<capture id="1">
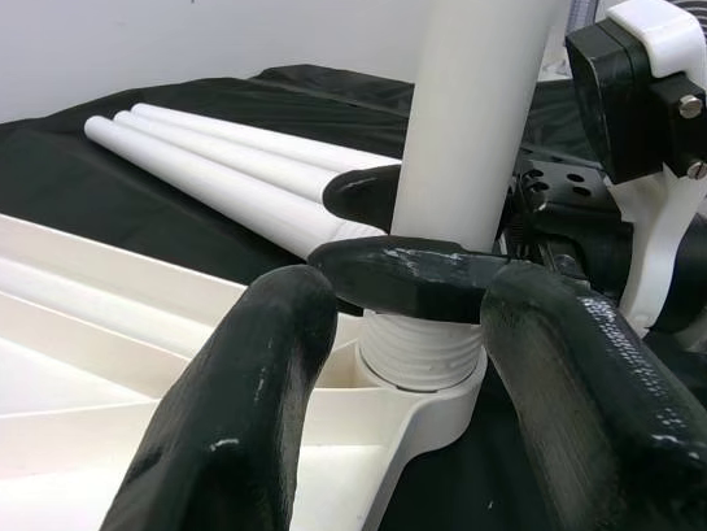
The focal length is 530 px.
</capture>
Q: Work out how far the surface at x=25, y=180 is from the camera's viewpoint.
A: 386mm.
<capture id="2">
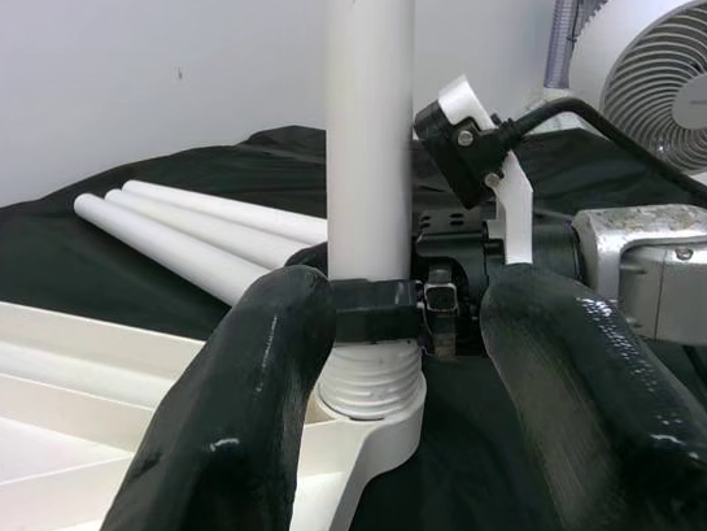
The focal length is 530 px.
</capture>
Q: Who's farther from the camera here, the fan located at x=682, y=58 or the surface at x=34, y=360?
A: The fan located at x=682, y=58.
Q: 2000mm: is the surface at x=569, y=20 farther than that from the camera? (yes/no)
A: No.
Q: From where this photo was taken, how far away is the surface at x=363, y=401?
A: 231mm.
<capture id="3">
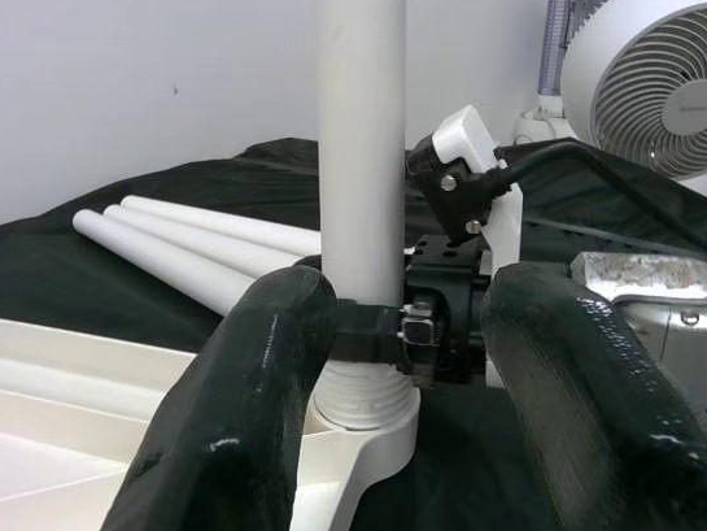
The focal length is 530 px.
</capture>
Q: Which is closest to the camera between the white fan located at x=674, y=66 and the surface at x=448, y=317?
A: The surface at x=448, y=317.
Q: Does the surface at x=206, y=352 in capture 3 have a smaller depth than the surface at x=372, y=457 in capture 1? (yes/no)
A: Yes.
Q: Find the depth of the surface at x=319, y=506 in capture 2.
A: 211mm.
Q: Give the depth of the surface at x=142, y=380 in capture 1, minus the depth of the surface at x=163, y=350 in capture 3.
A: -56mm.
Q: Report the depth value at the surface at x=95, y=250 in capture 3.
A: 466mm.
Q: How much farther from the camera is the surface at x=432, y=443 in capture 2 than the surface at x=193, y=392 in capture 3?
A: 194mm.
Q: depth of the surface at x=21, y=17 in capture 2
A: 484mm.
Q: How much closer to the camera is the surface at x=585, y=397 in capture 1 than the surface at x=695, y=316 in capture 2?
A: 138mm.
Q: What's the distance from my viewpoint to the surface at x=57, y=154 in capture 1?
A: 424mm.
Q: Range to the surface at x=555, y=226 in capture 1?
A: 178mm.
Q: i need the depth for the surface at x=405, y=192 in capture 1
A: 173mm.
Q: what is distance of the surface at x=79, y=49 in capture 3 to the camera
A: 535mm.
